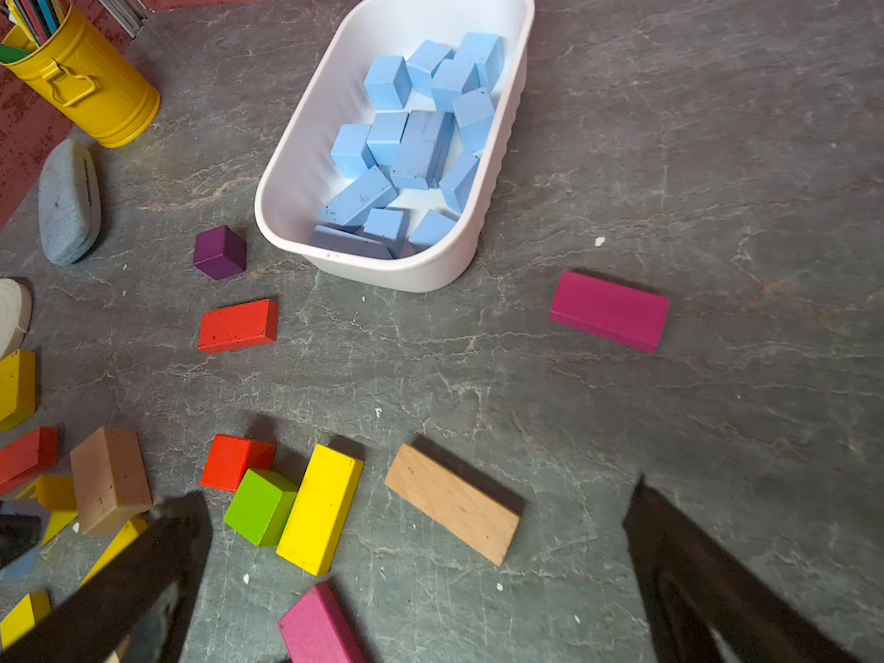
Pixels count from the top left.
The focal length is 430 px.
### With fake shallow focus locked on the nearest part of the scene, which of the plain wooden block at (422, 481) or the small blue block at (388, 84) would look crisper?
the plain wooden block

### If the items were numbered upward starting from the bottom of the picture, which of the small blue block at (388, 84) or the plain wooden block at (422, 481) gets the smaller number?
the plain wooden block

